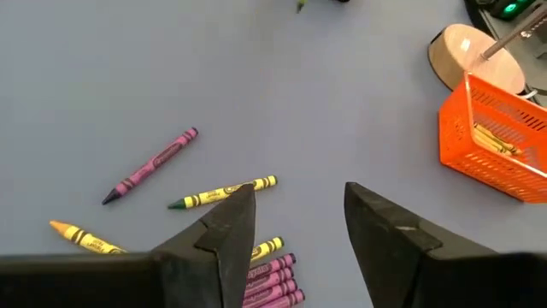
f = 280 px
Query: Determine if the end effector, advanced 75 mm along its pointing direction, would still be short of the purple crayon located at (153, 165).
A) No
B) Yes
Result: B
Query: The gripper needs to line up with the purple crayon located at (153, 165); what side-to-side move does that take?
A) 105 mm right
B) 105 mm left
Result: B
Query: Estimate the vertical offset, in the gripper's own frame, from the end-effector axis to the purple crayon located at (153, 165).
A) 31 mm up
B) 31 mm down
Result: B
